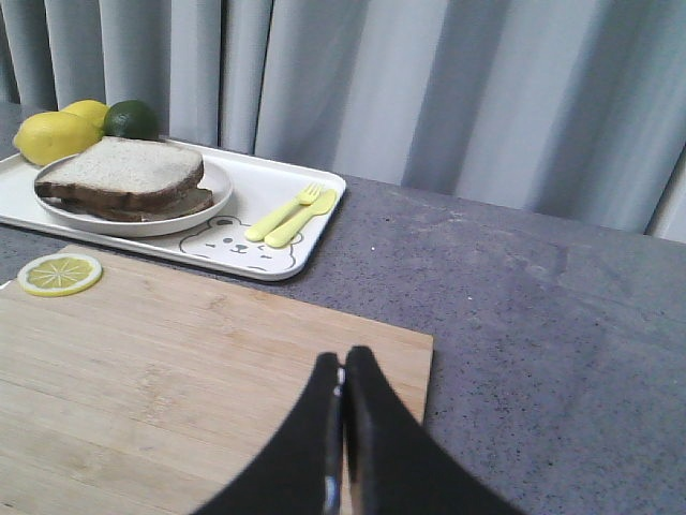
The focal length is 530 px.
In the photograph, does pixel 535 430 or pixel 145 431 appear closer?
pixel 145 431

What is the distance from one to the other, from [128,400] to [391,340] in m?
0.19

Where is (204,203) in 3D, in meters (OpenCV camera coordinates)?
(-0.142, -0.044, 0.553)

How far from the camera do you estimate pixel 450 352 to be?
432 millimetres

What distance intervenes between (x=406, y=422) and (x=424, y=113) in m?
0.66

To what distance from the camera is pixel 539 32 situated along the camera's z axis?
63.4cm

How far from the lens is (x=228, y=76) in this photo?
73.4cm

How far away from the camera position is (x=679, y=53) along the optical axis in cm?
61.4

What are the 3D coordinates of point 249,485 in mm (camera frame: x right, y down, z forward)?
(-11, 30, 67)

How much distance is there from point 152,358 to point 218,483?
0.11 meters

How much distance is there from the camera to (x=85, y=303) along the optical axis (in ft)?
1.32

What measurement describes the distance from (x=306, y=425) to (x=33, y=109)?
891 millimetres

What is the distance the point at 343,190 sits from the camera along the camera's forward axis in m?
0.67

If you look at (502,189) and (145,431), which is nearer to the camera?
(145,431)

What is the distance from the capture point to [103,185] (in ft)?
1.67

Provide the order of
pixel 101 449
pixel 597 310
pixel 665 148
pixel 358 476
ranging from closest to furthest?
pixel 358 476 < pixel 101 449 < pixel 597 310 < pixel 665 148

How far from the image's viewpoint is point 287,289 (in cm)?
48.3

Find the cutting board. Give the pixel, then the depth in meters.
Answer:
(162, 376), 0.349 meters
